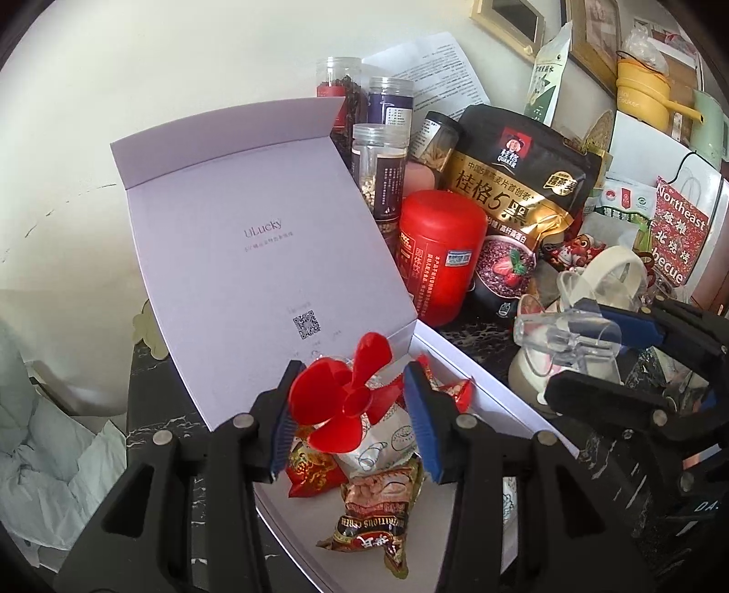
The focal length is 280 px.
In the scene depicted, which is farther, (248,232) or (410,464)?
(248,232)

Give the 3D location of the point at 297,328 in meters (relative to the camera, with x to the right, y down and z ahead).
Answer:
(-0.048, 0.029, 0.225)

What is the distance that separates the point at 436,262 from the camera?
0.285m

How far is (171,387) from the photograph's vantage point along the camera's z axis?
0.262 m

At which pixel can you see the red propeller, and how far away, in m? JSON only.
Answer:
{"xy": [346, 397], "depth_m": 0.097}

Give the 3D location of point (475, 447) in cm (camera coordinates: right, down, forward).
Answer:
(3.3, 4.2, 6.3)

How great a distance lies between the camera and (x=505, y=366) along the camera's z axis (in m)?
0.306

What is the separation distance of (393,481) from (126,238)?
1.535ft

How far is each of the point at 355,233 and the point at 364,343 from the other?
0.611ft

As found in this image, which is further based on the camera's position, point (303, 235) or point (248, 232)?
point (303, 235)

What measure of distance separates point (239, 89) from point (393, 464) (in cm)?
45.3

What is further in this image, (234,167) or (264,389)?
(234,167)

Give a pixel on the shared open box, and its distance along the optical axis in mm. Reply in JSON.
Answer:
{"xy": [255, 256], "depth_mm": 221}

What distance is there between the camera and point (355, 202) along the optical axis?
0.277m

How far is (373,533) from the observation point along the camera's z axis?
0.136 m

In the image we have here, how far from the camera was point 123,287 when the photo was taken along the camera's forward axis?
1.175ft

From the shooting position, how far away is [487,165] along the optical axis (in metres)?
0.321

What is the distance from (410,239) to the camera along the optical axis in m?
0.292

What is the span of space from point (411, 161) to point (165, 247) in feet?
1.062
